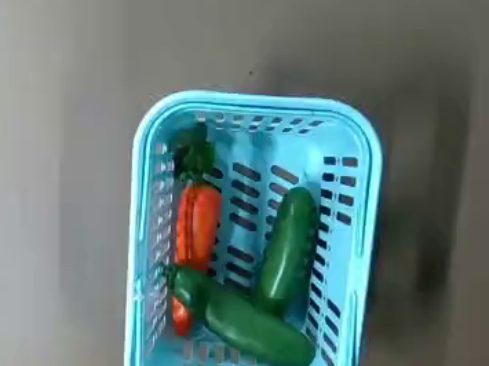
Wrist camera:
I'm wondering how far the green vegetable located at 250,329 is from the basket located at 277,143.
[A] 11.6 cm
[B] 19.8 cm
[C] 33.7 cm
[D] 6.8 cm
B
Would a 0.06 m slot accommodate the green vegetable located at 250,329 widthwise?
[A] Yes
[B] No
A
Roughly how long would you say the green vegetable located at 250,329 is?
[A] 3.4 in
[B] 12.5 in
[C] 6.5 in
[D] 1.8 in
C
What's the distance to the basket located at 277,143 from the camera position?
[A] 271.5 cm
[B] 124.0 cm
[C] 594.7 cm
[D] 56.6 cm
D
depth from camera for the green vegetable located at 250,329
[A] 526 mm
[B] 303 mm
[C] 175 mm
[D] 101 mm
A
